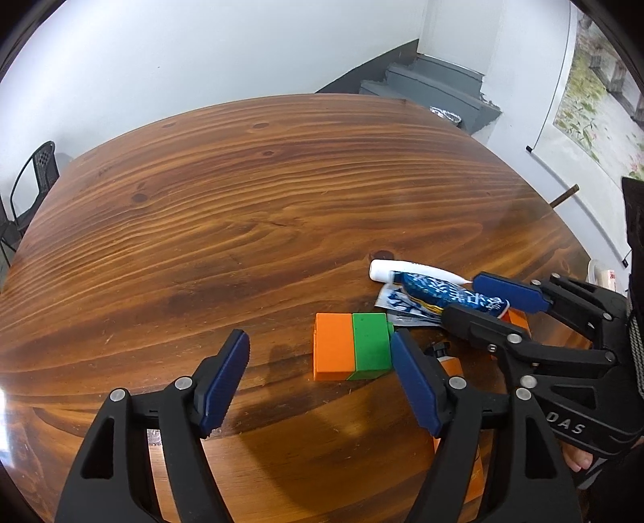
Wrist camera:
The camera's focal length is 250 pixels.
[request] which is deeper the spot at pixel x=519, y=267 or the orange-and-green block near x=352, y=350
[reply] the spot at pixel x=519, y=267
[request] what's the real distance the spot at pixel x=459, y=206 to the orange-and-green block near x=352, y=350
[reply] 22.9 cm
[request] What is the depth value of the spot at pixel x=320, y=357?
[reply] 11.6 cm
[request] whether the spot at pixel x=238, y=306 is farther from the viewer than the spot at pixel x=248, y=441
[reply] yes
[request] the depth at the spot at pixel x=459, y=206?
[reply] 24.9 cm
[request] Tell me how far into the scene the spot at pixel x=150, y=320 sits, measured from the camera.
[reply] 14.5 cm
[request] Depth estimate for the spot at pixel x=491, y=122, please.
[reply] 95.0 cm
